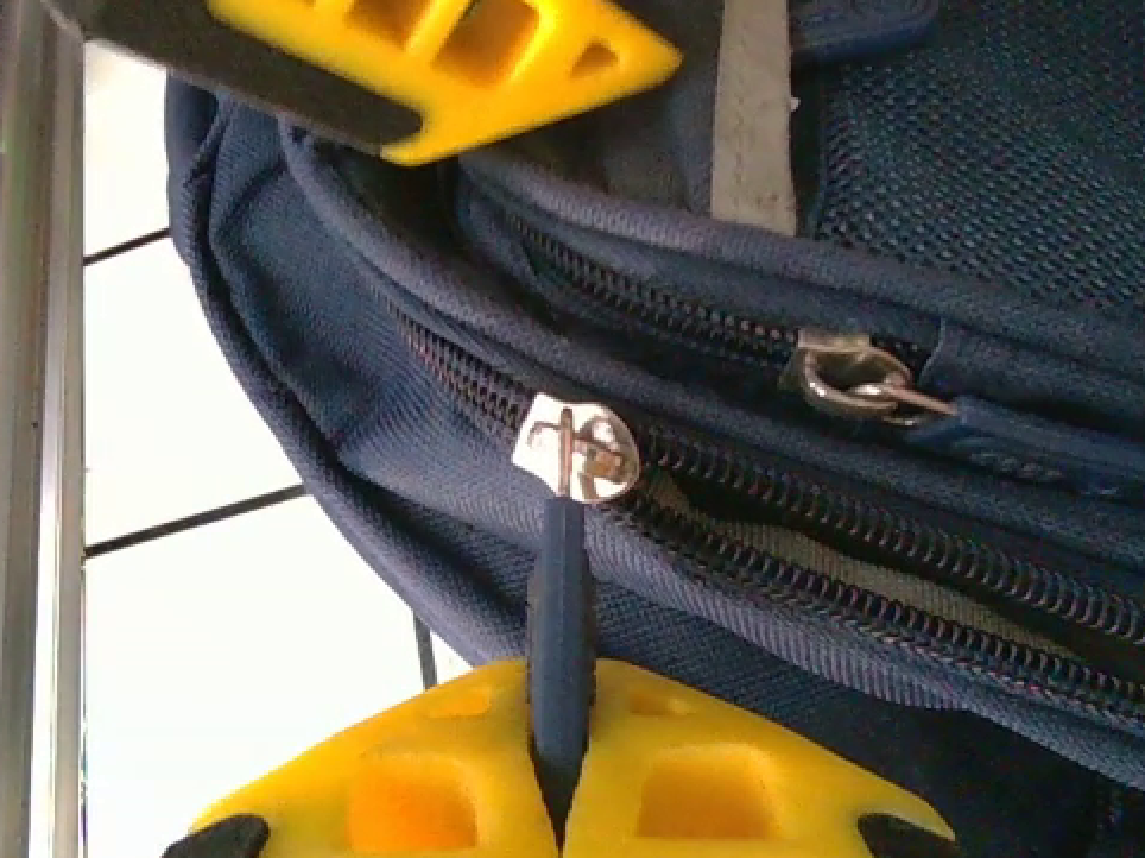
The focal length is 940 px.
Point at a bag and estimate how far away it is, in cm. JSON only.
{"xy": [949, 383], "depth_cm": 10.5}
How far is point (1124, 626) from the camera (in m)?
0.10
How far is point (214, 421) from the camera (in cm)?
27.5
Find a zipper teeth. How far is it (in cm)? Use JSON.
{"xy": [490, 395], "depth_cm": 11.0}
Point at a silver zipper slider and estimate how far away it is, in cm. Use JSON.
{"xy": [578, 450], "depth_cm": 9.7}
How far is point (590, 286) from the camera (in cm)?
11.6
